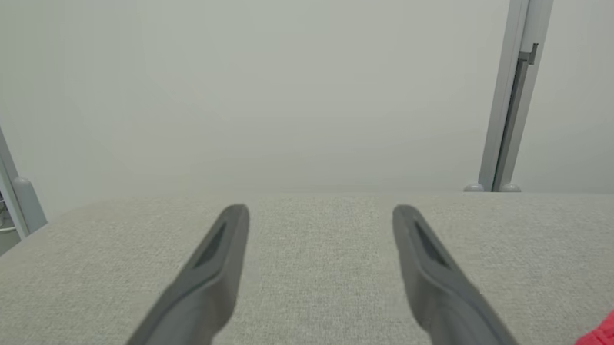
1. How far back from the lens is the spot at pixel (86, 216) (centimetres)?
46.1
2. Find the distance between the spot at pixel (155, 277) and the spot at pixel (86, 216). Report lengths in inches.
7.8
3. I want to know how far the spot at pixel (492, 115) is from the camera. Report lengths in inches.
27.0
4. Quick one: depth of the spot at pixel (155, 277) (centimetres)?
32.1
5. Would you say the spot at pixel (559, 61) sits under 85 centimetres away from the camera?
yes
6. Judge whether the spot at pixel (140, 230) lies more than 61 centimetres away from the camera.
no
